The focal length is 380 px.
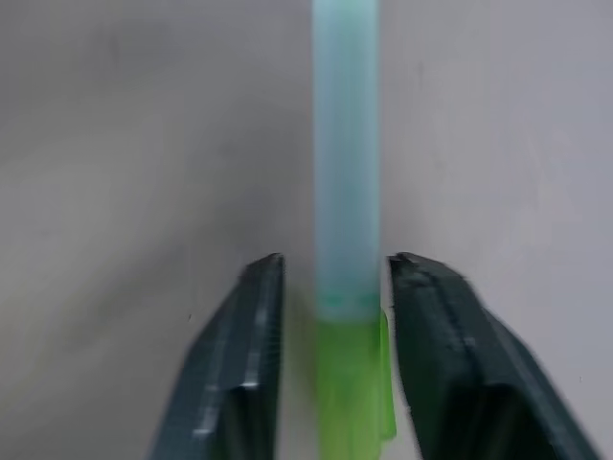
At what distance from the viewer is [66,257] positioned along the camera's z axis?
88mm

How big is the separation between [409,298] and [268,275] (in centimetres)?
2.9

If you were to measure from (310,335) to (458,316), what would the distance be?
45 mm

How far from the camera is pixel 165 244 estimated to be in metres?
0.097

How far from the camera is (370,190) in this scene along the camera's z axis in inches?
3.52

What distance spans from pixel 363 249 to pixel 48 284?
0.073 m

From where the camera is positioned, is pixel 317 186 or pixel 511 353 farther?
pixel 317 186

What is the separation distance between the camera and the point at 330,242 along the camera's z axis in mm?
89

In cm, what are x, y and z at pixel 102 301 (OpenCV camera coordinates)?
(-4.7, 1.7, 9.0)

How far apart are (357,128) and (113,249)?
0.066m

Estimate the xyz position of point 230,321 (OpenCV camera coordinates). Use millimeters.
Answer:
(-13, 17, 69)

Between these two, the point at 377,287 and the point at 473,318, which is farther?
the point at 377,287

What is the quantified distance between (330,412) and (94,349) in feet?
0.189

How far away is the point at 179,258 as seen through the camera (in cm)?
9.8

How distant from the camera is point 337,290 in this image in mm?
88

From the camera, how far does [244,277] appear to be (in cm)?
8.0

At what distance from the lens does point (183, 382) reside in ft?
0.197

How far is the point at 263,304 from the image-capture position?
73mm

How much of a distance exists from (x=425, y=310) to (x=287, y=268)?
0.147ft

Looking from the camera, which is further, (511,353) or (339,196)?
(339,196)

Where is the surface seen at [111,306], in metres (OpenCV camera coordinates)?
(-0.046, 0.018, 0.090)
